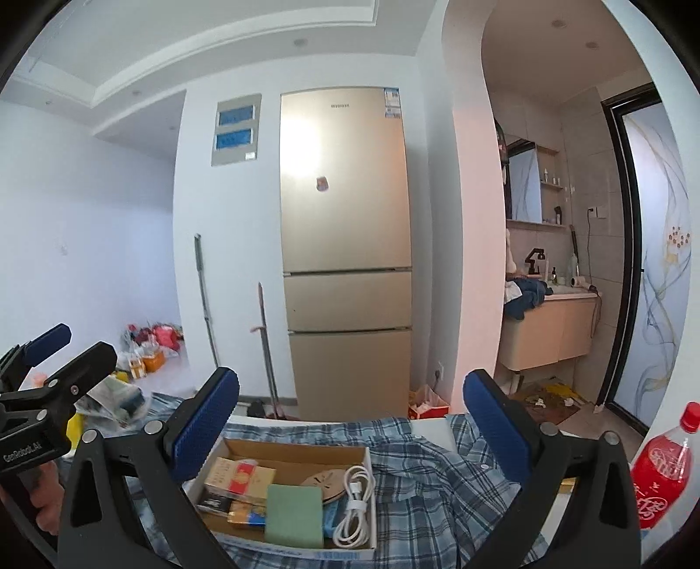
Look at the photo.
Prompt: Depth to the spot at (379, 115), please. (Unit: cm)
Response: The spot at (379, 115) sits about 95.4 cm away.

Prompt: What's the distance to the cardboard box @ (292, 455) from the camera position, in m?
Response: I'd say 0.362 m.

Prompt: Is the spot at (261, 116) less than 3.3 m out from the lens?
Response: yes

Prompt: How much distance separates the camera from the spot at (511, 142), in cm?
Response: 141.5 cm or so.

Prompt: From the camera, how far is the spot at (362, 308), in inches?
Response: It's about 43.0 in away.

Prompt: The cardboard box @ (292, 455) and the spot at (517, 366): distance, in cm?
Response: 133.9 cm or so.

